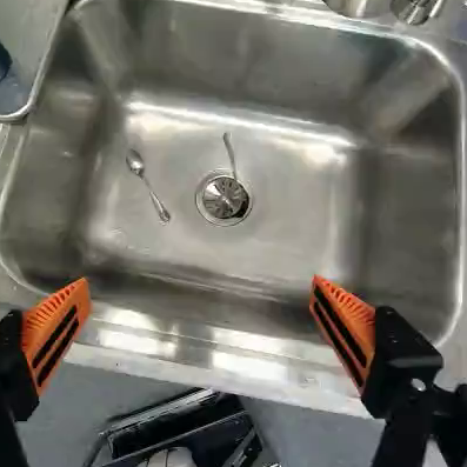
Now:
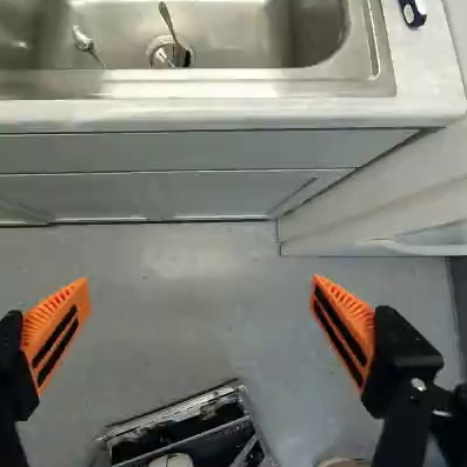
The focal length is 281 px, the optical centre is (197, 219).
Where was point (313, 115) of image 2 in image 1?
hidden
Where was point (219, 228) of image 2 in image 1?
hidden
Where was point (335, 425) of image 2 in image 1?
out of view
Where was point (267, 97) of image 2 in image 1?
hidden
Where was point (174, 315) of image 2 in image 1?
hidden
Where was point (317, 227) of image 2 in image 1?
hidden
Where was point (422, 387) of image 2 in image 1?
on the gripper
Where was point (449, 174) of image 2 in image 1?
out of view
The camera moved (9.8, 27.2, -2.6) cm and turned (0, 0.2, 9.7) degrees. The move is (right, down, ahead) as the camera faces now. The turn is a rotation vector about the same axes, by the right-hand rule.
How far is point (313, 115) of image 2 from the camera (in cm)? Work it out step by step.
Same point in image 1: hidden, so can't triangulate
Depth by eye: about 36.2 cm
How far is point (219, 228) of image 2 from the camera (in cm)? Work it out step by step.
Same point in image 1: hidden, so can't triangulate
Depth by eye: about 113.3 cm
